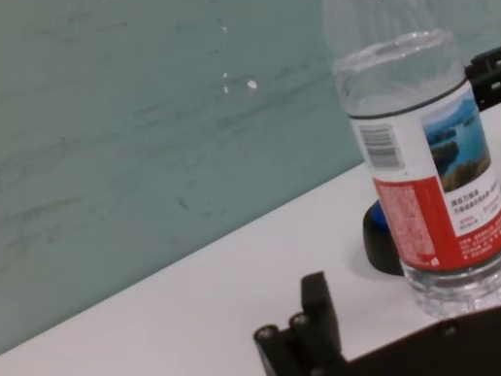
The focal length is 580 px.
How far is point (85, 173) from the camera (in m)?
0.507
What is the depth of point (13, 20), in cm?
46.8
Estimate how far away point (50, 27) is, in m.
0.480
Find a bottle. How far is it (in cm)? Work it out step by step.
Location: (405, 91)
Opposite edges: (351, 124), (470, 86)
Apparent size = √((470 - 351)² + (124 - 86)²) = 125 px
Real size ≈ 6.1 cm
Depth = focal length · real size / apparent size = 580 · 6.1 / 125 = 28.3 cm
